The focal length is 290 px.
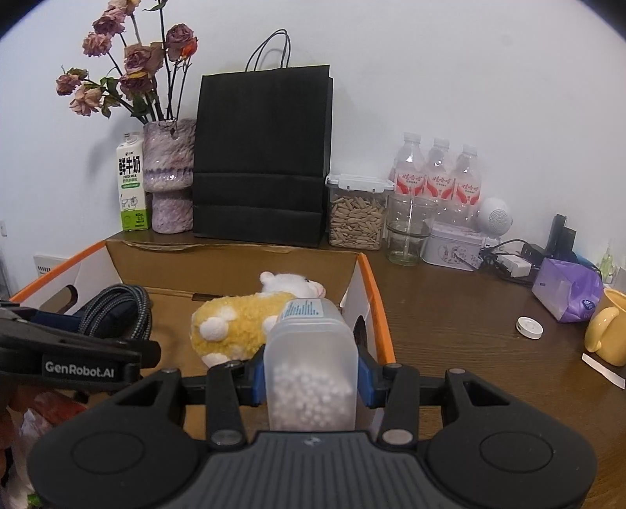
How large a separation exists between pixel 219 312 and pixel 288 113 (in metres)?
0.382

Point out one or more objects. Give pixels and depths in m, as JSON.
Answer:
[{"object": "plush toy", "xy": [238, 324], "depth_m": 0.216}]

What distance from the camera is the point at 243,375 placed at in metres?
0.099

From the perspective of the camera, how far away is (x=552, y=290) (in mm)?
348

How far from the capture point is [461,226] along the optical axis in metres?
0.514

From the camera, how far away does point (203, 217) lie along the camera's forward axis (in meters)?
0.535

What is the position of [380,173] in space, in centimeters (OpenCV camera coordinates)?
(13.9, -22.6, 56.4)

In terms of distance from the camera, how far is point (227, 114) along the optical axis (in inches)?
17.81

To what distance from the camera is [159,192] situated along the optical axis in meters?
0.518

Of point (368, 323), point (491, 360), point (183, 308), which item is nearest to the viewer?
point (368, 323)

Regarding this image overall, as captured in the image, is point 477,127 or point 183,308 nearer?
point 183,308

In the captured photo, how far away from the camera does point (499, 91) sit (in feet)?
1.406

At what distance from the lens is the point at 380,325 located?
18.4 cm

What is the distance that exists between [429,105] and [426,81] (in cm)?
5.6

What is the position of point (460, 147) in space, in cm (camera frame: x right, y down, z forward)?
(30.8, -28.3, 50.6)

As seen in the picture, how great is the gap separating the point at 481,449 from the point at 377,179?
56.0 centimetres

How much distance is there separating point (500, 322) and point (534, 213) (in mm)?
409

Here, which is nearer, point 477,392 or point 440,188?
point 477,392
